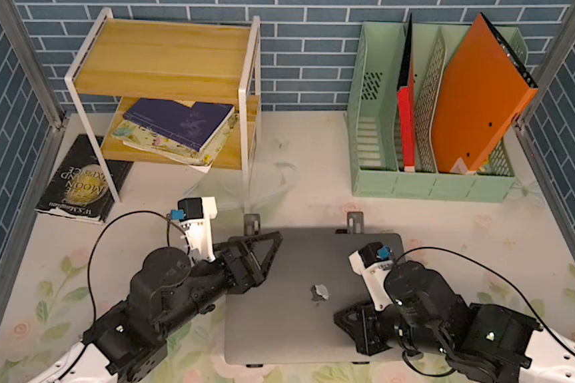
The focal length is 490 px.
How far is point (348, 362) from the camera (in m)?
0.846
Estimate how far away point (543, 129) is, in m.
1.206
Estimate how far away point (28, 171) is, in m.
1.151
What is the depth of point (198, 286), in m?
0.646
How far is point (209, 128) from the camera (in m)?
0.964
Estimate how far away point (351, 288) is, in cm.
85.4
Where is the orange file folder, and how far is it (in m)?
(498, 92), 0.878 m
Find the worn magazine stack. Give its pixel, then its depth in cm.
(126, 131), 96.5 cm
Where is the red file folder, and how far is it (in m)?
(406, 85), 0.864 m
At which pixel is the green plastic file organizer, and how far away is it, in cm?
(436, 112), 104.9 cm
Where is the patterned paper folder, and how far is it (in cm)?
(436, 59), 106.6 cm
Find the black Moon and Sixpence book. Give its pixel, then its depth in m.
(78, 184), 1.073 m
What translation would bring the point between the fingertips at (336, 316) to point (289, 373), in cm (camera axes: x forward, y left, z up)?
6.8, 7.2, -12.0
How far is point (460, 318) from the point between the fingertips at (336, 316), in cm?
22.5
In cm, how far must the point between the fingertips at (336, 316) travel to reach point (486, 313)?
25.2
